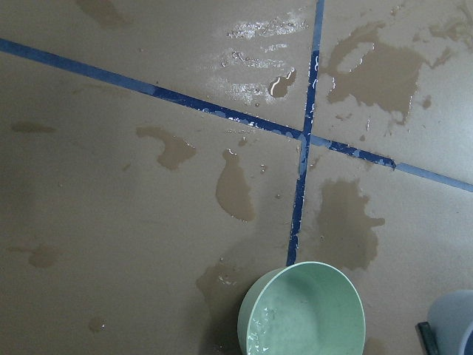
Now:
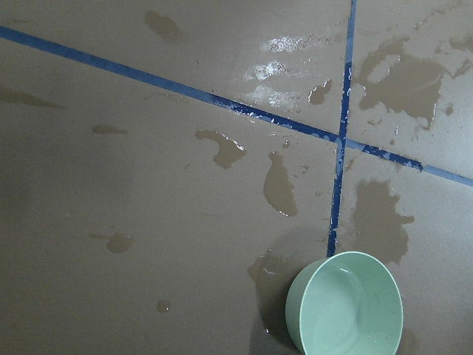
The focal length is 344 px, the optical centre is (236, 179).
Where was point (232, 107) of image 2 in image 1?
[180, 101]
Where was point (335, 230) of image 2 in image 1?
[296, 235]
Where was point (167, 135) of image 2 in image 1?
[102, 133]
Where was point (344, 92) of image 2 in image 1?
[310, 84]
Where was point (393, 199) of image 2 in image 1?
[362, 200]
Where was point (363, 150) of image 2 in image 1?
[330, 147]
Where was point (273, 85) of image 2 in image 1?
[228, 76]
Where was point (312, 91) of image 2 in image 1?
[274, 83]
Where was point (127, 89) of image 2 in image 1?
[54, 80]
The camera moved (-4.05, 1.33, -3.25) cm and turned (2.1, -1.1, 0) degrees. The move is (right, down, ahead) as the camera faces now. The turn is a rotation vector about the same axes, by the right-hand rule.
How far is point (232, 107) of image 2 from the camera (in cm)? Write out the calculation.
Same point in image 1: (180, 101)
Lens distortion: small
With the camera's turn undone = (180, 101) rotated by (-2.1, 1.1, 0) degrees = (187, 114)
Disparity in x = 187 − 232 = -45 px
Pixels from centre = 187 − 236 = -49 px
Depth = (focal length × move right − pixels from centre × move ahead) / disparity = (344 × (-4.05) − (-49) × (-3.25)) / (-45) = (-1393.2 − 159.25) / (-45) = -1552.45 / (-45) = 34.5 cm
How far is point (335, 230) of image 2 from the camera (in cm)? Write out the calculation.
Same point in image 1: (296, 235)
Lens distortion: small
With the camera's turn undone = (296, 235) rotated by (-2.1, 1.1, 0) degrees = (303, 248)
Disparity in x = 303 − 335 = -32 px
Pixels from centre = 303 − 236 = 67 px
Depth = (focal length × move right − pixels from centre × move ahead) / disparity = (344 × (-4.05) − 67 × (-3.25)) / (-32) = (-1393.2 − (-217.75)) / (-32) = -1175.45 / (-32) = 36.7 cm
